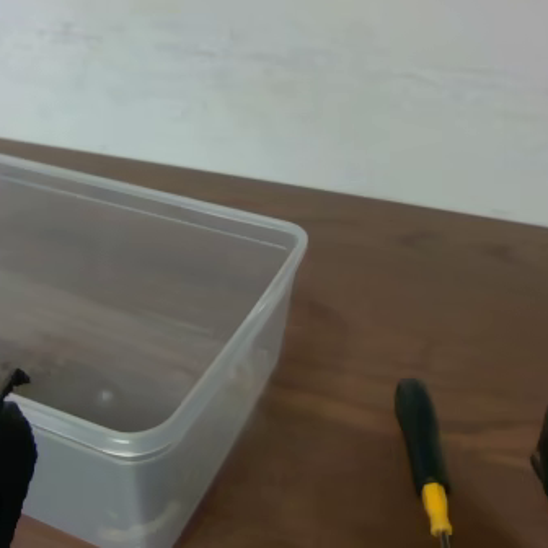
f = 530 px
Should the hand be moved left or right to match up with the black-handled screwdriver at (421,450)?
Right

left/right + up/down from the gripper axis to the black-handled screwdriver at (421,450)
3.0 inches right and 5.9 inches down

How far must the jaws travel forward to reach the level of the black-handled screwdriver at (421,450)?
Roughly 5.9 inches

